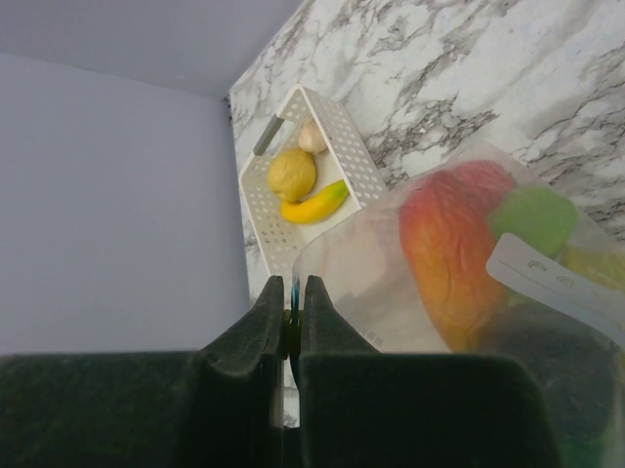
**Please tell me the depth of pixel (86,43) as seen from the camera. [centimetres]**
Approx. 67.3 centimetres

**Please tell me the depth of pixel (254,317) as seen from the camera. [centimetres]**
Approx. 10.3 centimetres

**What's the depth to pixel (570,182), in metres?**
Approx. 0.336 metres

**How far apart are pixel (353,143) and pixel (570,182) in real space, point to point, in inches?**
Approx. 10.1 inches

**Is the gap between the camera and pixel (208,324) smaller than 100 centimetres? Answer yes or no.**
Yes

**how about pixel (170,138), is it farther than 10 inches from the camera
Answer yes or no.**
Yes

